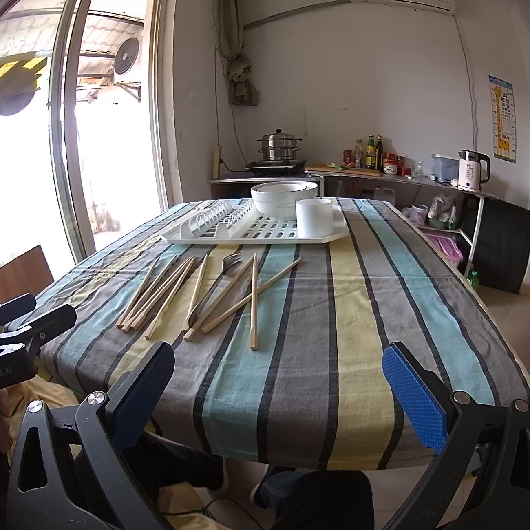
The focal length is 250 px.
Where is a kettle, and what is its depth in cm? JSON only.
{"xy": [471, 173], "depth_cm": 100.1}
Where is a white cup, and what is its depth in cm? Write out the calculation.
Position in the image: (313, 212)
Edge pixels: (296, 219), (332, 217)
Size in the image = sqrt((332 - 296)^2 + (219 - 217)^2) = 36 px
True size: about 6.3 cm
Distance from the camera = focal length * true size / size in the image = 250 * 6.3 / 36 = 43.8 cm
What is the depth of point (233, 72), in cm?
141.3
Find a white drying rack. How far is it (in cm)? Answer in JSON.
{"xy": [222, 225], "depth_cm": 45.7}
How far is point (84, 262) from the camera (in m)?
0.44
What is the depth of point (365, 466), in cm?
15.1
